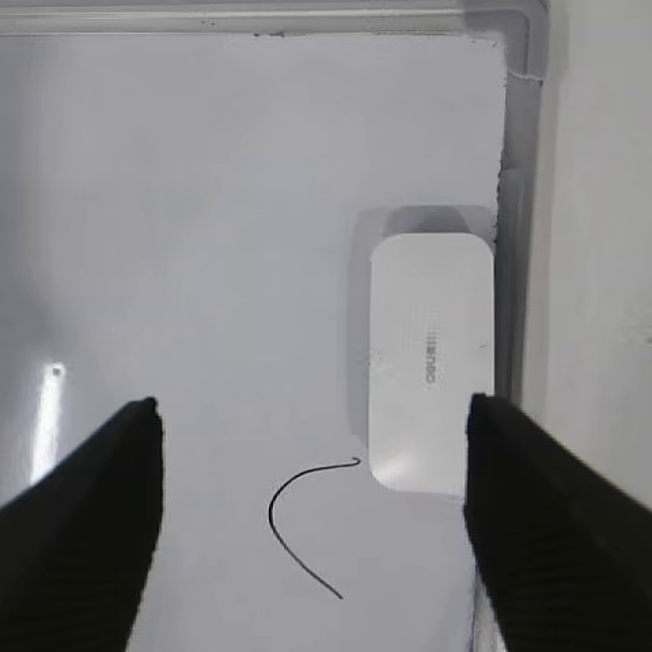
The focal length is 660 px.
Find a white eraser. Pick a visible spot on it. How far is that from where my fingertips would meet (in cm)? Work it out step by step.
Where the fingertips would meet: pixel (310, 440), depth ≈ 12.1 cm
White eraser: pixel (432, 279), depth ≈ 34.0 cm
Forward = object depth - fingertip depth = 34.0 - 12.1 = 21.9 cm
Right of the fingertips ≈ 6.0 cm
Down from the fingertips ≈ -3.7 cm
Distance = sqrt(forward^2 + right^2 + down^2) = sqrt(21.9^2 + 6.0^2 + (-3.7)^2) = 23.0 cm
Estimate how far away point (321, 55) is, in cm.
38.2
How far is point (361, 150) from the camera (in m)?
0.37
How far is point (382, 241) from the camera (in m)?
0.37
